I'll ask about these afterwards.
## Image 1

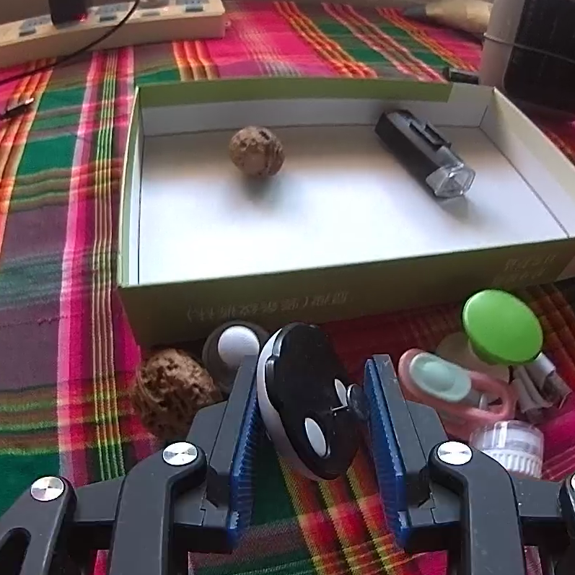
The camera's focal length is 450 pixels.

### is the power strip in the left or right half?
Left

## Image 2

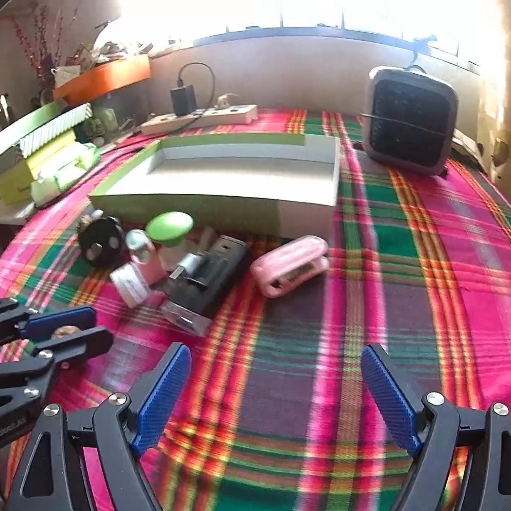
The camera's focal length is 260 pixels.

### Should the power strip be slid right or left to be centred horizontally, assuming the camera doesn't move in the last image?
Right

